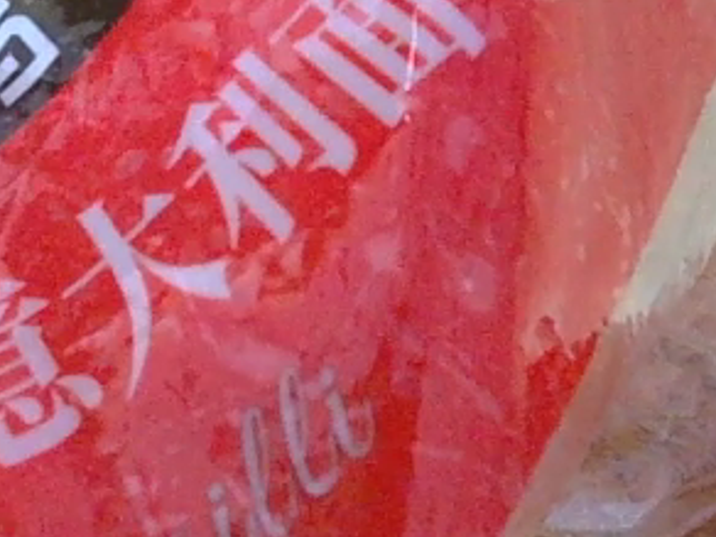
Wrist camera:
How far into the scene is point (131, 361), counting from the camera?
~0.064 meters
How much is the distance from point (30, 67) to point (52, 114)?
~0.005 meters
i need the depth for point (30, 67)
~0.070 meters
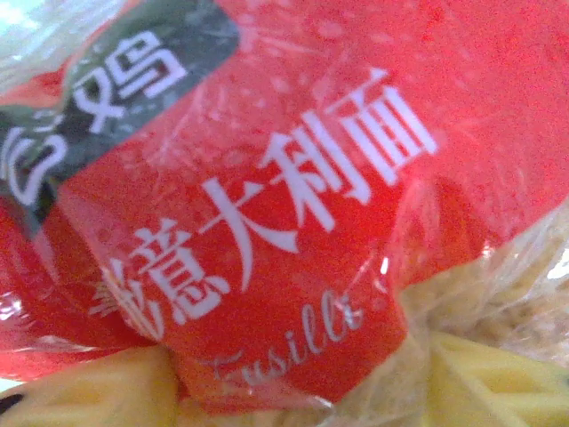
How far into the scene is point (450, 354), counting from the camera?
~0.074 meters
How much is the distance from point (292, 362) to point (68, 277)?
~0.044 meters
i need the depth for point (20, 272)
~0.064 meters
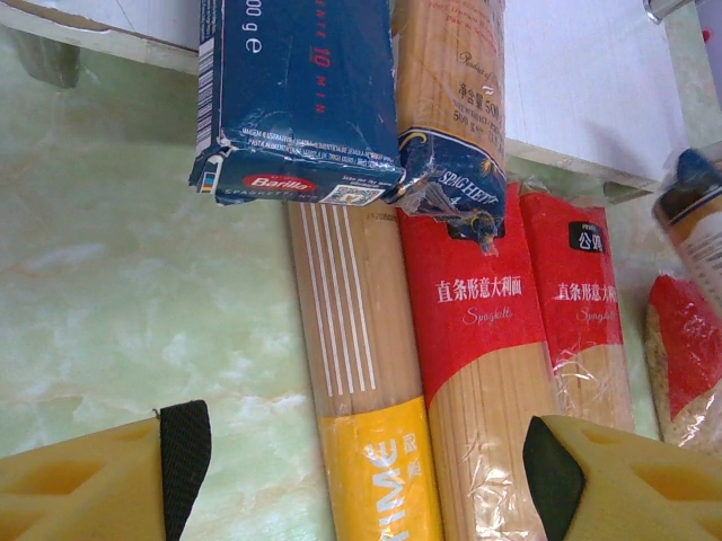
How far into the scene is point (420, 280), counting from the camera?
~0.250 meters
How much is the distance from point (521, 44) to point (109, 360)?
~0.302 meters
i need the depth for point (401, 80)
~0.198 meters
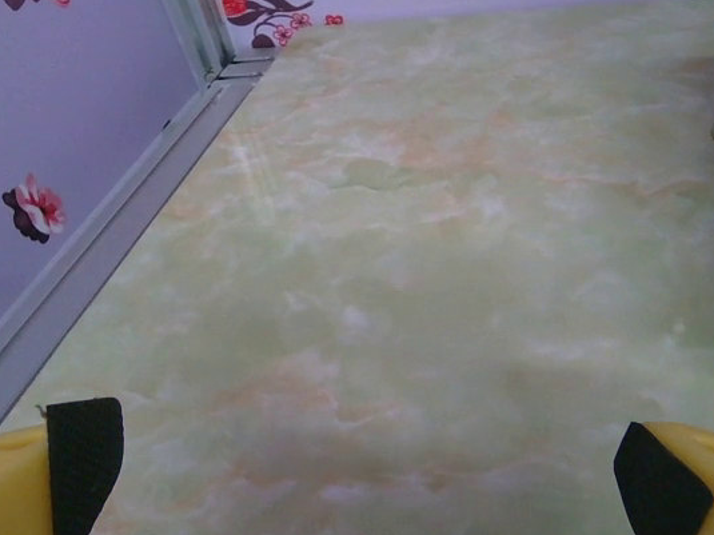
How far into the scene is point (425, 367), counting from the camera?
~0.195 meters
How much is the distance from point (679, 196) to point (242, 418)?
~0.210 meters
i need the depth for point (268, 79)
~0.392 meters
